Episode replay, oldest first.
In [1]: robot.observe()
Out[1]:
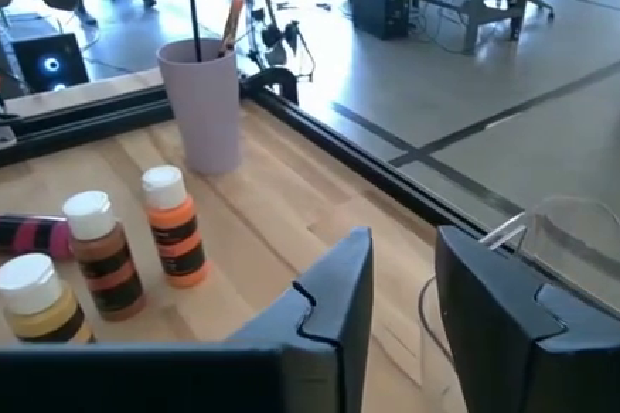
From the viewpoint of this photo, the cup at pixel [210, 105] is 18in away.
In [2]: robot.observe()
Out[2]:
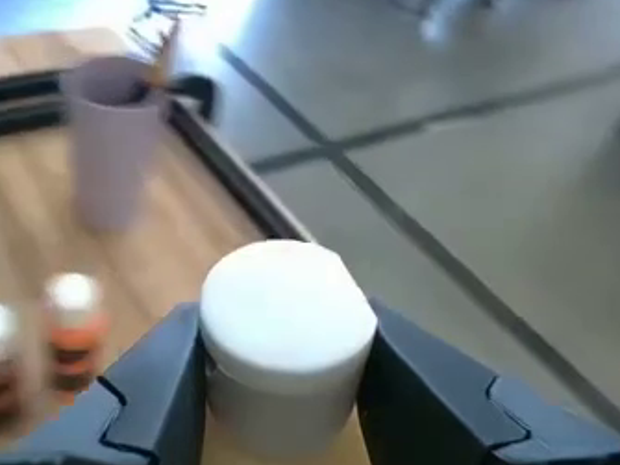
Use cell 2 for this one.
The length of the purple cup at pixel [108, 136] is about 5in.
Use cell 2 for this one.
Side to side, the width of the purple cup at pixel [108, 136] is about 3in.
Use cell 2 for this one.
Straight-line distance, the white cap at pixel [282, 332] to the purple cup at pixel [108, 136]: 15in.
